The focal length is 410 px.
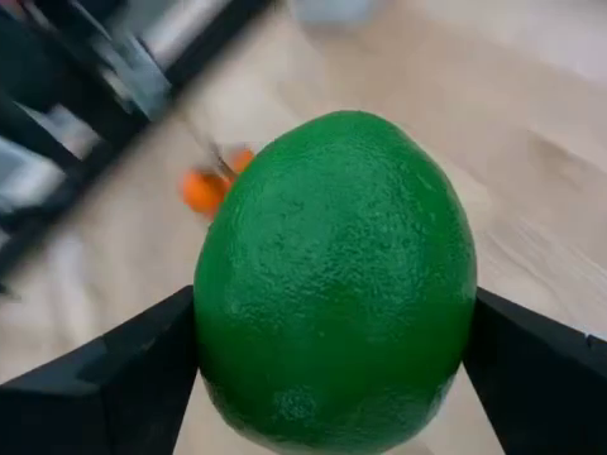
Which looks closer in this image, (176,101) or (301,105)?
(301,105)

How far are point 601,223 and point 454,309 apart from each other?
20.9cm

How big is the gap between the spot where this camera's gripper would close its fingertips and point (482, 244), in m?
0.189

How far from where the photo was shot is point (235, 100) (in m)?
0.447

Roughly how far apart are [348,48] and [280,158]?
0.350 metres

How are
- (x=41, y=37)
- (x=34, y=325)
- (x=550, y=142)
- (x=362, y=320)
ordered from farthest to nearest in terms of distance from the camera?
1. (x=34, y=325)
2. (x=41, y=37)
3. (x=550, y=142)
4. (x=362, y=320)

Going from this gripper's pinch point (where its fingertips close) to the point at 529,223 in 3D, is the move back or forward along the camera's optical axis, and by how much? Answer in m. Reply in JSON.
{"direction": "forward", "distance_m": 0.147}

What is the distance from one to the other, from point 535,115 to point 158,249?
34.2 centimetres

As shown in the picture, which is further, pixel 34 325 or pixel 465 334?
pixel 34 325

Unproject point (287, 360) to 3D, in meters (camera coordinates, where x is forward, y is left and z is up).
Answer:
(0.080, 0.003, -0.026)

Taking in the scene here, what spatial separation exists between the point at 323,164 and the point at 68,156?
0.203 m

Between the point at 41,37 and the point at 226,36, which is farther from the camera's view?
the point at 226,36

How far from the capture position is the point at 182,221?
40.7 cm

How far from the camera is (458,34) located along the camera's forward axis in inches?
13.43

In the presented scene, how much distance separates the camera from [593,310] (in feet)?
0.735

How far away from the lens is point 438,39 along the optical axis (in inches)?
13.73

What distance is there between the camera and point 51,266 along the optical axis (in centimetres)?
48.7

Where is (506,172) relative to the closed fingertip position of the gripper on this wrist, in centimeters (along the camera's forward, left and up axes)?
(16.7, -12.9, 5.6)

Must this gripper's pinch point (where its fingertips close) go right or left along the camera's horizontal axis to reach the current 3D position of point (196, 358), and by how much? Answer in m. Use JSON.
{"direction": "left", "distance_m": 0.031}

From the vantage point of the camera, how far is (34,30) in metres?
0.382

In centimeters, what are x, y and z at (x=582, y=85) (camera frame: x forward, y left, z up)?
(27.7, -18.4, 9.4)

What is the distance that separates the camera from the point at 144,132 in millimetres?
502

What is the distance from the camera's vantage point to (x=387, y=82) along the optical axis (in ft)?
1.168

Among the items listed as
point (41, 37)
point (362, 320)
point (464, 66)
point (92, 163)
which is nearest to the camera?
point (362, 320)

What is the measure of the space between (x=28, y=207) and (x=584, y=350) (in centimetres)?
56.8

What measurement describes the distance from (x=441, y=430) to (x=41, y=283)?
0.472 meters

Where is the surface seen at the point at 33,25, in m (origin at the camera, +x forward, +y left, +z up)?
(0.384, 0.263, 0.196)
